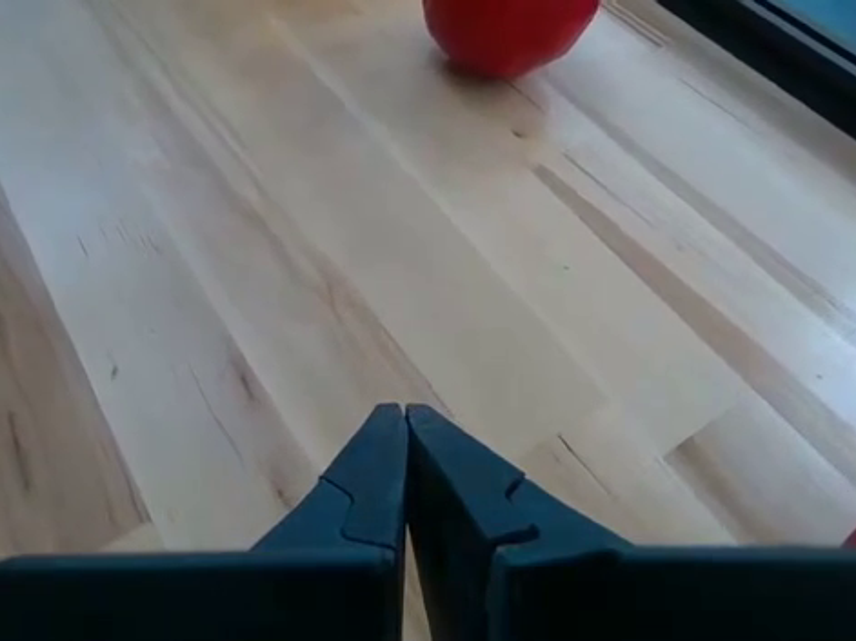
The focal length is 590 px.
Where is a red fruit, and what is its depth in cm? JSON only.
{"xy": [500, 37], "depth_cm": 22.9}
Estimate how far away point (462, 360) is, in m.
0.188
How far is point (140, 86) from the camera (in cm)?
24.5
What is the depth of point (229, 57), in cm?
25.9
